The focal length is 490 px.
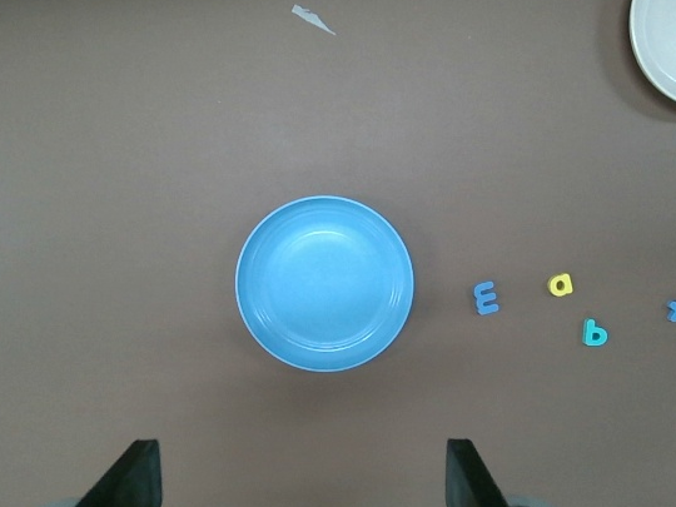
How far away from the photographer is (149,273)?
1.832 ft

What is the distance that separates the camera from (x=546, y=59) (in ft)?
1.787

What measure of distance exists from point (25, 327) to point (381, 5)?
0.549 m

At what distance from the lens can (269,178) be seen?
0.552 m

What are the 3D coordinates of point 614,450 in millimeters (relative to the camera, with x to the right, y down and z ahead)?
(336, 239, 580)

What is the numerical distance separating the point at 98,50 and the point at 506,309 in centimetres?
54.7

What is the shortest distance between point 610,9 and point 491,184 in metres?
0.231

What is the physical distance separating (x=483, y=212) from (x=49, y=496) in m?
0.623

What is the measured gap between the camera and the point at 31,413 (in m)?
0.570

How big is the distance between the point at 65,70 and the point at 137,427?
0.418 m

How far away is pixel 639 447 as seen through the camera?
22.84 inches

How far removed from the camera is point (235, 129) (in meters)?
0.547

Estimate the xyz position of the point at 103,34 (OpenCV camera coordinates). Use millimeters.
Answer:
(-260, -242, 538)

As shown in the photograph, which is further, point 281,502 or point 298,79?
point 281,502

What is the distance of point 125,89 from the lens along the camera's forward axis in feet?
1.779

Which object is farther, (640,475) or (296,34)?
(640,475)

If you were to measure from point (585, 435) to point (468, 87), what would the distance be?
0.435 metres

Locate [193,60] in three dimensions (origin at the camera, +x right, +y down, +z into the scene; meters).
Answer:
(-0.160, -0.214, 0.541)

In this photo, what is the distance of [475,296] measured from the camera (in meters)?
0.563

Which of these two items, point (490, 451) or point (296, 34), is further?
point (490, 451)

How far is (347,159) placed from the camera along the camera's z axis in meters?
0.551
